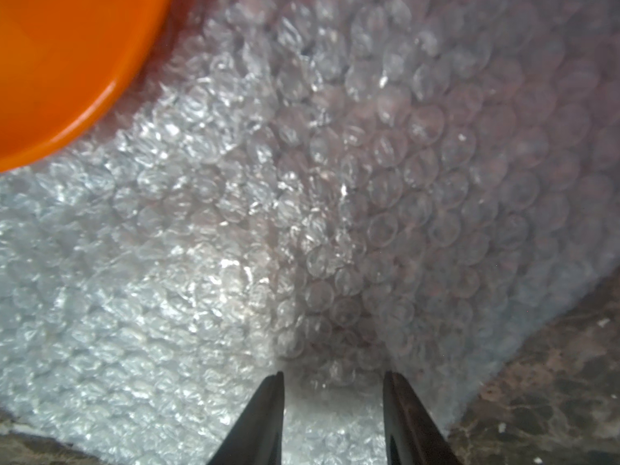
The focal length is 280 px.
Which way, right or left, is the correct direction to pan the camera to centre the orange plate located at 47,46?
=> Left.
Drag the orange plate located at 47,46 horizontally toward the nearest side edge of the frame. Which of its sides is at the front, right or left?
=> Left.
